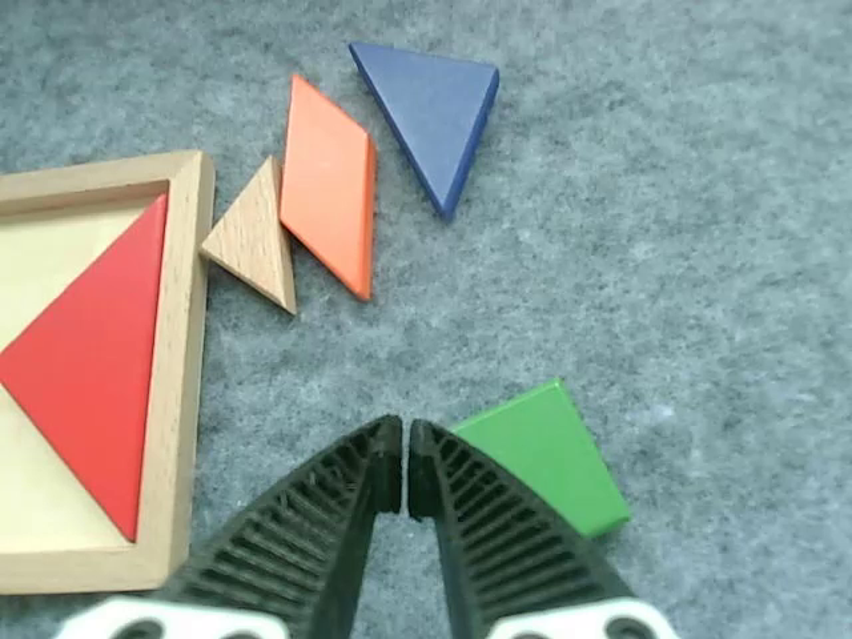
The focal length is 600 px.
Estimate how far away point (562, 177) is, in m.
0.168
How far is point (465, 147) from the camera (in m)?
0.163
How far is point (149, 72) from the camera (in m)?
0.202
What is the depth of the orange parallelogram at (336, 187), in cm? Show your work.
Physical span ≈ 2.6 cm
Edges: (283, 186), (374, 189)
Span in the image = sqrt((374 - 283)^2 + (189 - 186)^2) = 91 px
Depth = focal length * physical span / span in the image = 600 * 2.6 / 91 = 17.1 cm
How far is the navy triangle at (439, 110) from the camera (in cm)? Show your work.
Physical span ≈ 3.3 cm
Edges: (396, 134), (498, 78)
Span in the image = sqrt((498 - 396)^2 + (134 - 78)^2) = 116 px
Depth = focal length * physical span / span in the image = 600 * 3.3 / 116 = 17.1 cm
